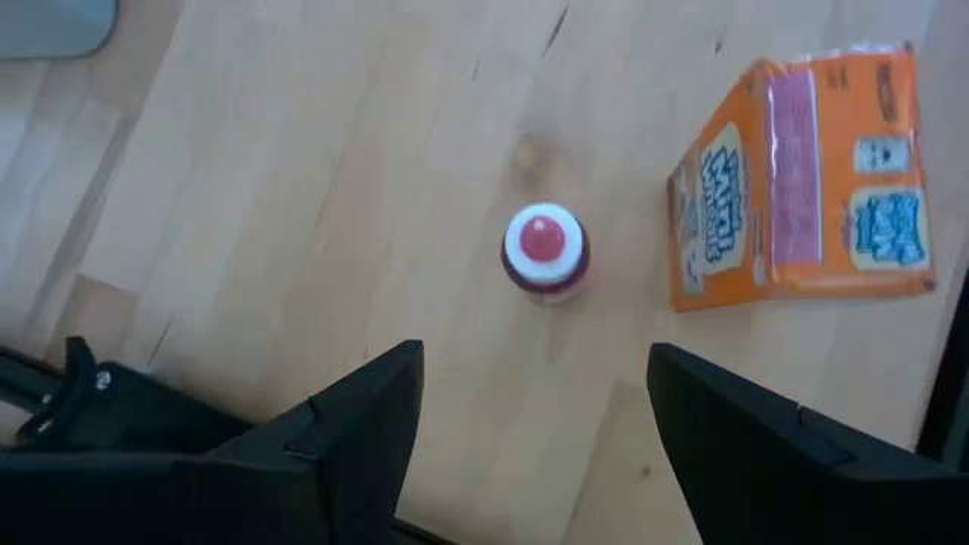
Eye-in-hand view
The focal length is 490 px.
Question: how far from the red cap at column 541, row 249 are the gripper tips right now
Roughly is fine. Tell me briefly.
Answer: Around 0.07 m to the red cap at column 541, row 249.

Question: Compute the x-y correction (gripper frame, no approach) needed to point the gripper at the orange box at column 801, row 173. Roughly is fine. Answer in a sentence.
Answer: It's 0.08 m to the right and 0.04 m up.

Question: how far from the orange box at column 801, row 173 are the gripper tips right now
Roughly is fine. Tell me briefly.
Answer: Around 0.09 m to the orange box at column 801, row 173.

